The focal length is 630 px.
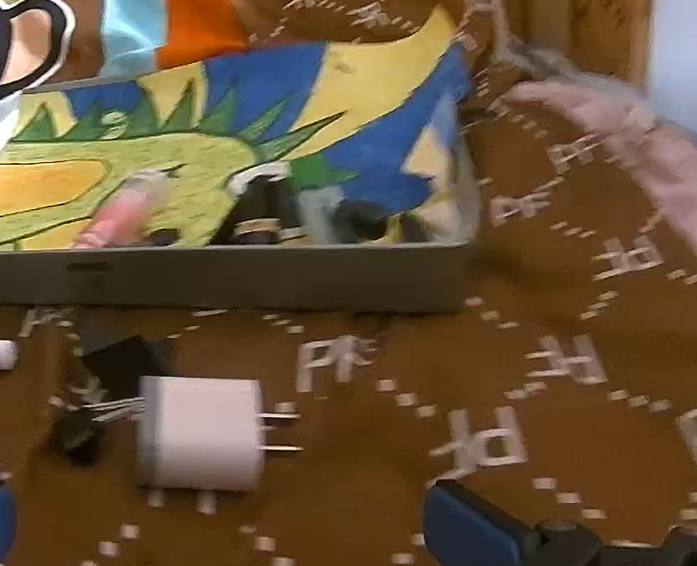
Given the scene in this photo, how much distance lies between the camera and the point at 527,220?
361 mm

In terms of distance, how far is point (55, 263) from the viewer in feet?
0.984

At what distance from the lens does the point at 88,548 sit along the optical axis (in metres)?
0.181

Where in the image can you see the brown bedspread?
(605,504)

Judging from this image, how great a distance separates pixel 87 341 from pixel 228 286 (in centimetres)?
7.3

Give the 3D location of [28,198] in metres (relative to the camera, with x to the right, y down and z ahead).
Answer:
(-0.251, -0.074, 0.463)

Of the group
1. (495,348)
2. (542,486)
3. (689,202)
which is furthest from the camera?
(689,202)

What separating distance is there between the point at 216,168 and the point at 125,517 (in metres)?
0.318

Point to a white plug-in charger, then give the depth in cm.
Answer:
(204, 432), 20.6 cm

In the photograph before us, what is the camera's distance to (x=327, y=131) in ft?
1.545

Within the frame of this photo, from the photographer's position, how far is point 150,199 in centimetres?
42.7

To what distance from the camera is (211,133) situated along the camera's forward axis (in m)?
0.507

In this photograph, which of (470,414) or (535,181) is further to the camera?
(535,181)

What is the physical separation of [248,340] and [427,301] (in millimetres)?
86

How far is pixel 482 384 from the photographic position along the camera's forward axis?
0.250m

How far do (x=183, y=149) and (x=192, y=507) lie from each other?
1.167 ft

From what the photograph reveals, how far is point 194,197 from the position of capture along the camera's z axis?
0.429 meters

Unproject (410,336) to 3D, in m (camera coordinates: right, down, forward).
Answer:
(0.028, 0.023, 0.285)

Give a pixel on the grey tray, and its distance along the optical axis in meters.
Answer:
(228, 280), 0.306 meters

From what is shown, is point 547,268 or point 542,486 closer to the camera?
point 542,486
